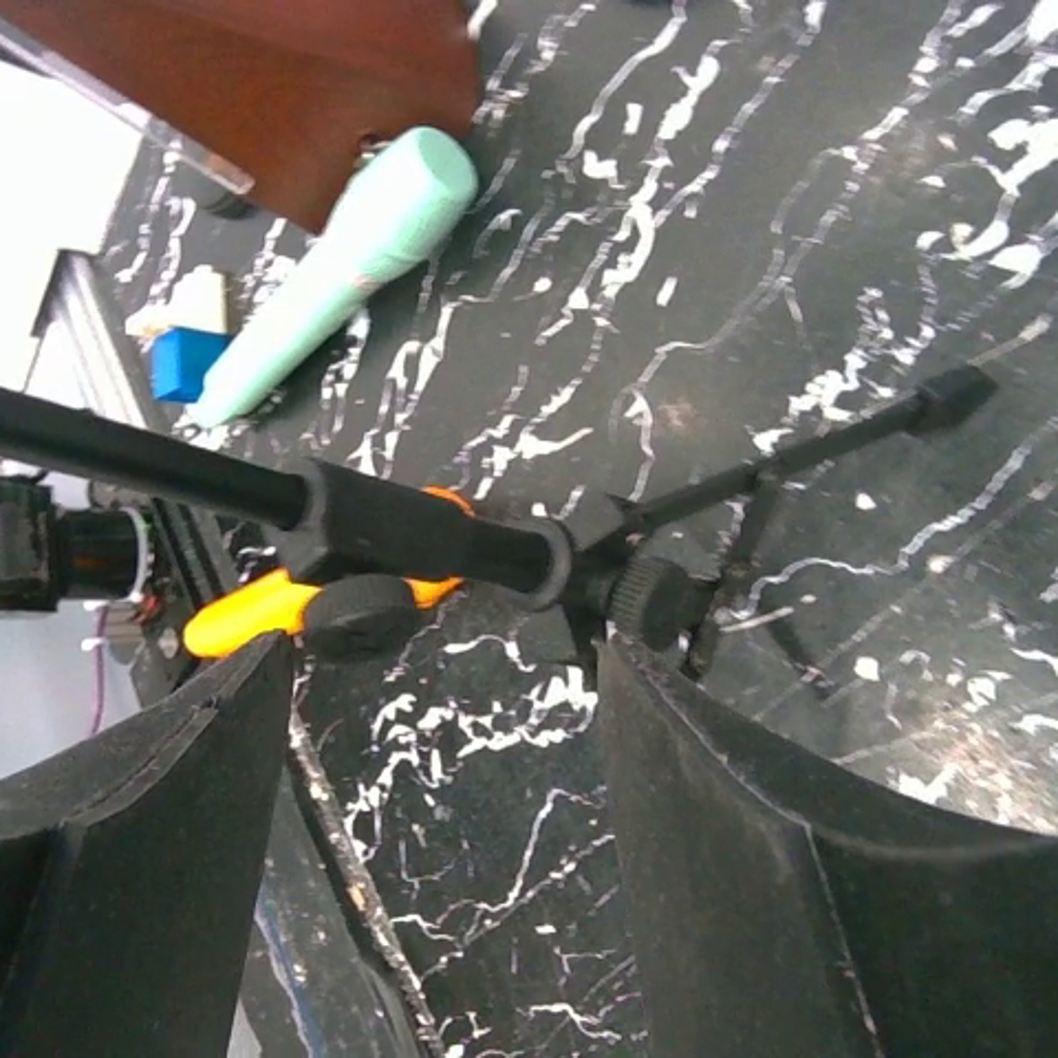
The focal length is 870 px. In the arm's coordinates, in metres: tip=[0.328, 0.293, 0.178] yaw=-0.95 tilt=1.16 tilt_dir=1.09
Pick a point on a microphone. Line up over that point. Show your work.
Microphone: at (413, 192)
Going straight down, the gripper lands at: (834, 638)
Gap right in the image: about -0.144 m
Gap up in the image: about 0.178 m
Image right, in the arm's axes = (cos(yaw), sin(yaw)) = (cos(-0.95), sin(-0.95)) = (0.582, -0.813)
Image up, in the arm's axes = (-sin(yaw), cos(yaw)) = (0.813, 0.582)
Move = gap right * image right + gap up * image up = -0.144 * (0.582, -0.813) + 0.178 * (0.813, 0.582) = (0.061, 0.221) m
New position = tip + move = (0.328, 0.293) + (0.061, 0.221) = (0.389, 0.514) m
Distance to move = sqrt(0.061^2 + 0.221^2) = 0.229 m
Lined up before the move (within 0.02 m)? 0.229 >= 0.02, so no
